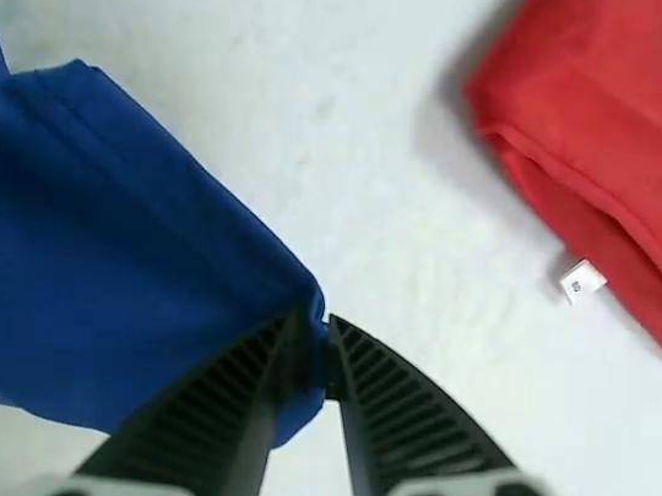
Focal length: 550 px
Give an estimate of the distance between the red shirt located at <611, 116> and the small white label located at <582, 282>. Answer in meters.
~0.066 m

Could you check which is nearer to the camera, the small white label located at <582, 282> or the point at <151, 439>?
The point at <151, 439>

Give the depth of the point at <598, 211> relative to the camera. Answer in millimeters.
~205 mm

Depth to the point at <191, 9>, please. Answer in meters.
~0.196 m

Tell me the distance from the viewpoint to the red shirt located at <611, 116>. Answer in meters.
~0.197 m

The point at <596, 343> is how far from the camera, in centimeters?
~23.1 cm

